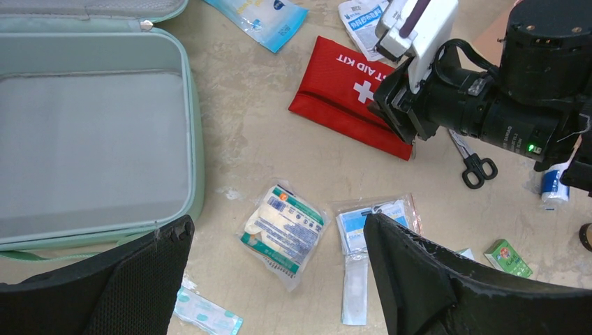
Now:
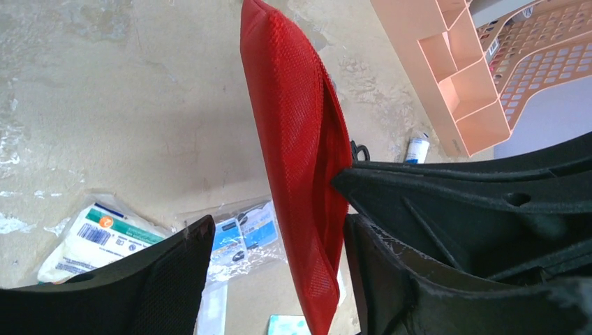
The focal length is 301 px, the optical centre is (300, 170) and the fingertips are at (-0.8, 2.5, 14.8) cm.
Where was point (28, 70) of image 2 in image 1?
[250, 110]
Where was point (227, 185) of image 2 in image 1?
[364, 184]
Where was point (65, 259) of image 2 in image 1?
[260, 218]
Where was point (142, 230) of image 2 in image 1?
[305, 206]
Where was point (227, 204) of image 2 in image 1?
[364, 198]
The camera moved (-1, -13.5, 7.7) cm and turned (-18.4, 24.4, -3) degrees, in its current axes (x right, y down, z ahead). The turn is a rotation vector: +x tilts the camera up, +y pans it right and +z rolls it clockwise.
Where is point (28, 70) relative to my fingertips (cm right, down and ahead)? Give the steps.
Same point in image 1: (250, 110)
Lens distortion: small
With the camera's turn undone = (250, 110) rotated by (18.4, -24.4, 3) degrees = (84, -36)
Disparity in y = -36 − 70 = -106 px
Pixels from centre = -36 − 170 = -206 px
Depth = (focal length × move down − pixels from centre × move ahead) / disparity = (301 × (-13.5) − (-206) × 7.7) / (-106) = (-4063.5 − (-1586.2)) / (-106) = -2477.3 / (-106) = 23.4 cm
Right of the camera ≈ -21.4 cm
Down from the camera ≈ -7.8 cm
Offset = (right, down, depth) − fingertips = (-21.4, -7.8, 23.4) − (-0.8, 2.5, 14.8) = (-20.6, -10.3, 8.6) cm
Would the fingertips close on that exact spot? no
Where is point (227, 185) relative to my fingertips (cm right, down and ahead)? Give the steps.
Same point in image 1: (364, 184)
Lens distortion: small
With the camera's turn undone = (364, 184) rotated by (18.4, -24.4, 3) degrees = (235, 84)
Disparity in y = 84 − 185 = -101 px
Pixels from centre = 84 − 170 = -86 px
Depth = (focal length × move down − pixels from centre × move ahead) / disparity = (301 × (-13.5) − (-86) × 7.7) / (-101) = (-4063.5 − (-662.2)) / (-101) = -3401.3 / (-101) = 33.7 cm
Right of the camera = (x − centre x) × depth / focal length = (227 − 300) × 33.7 / 301 = -8.2 cm
Down from the camera = (y − centre y) × depth / focal length = (185 − 170) × 33.7 / 301 = 1.7 cm
Offset = (right, down, depth) − fingertips = (-8.2, 1.7, 33.7) − (-0.8, 2.5, 14.8) = (-7.4, -0.8, 18.9) cm
Would the fingertips close on that exact spot? no
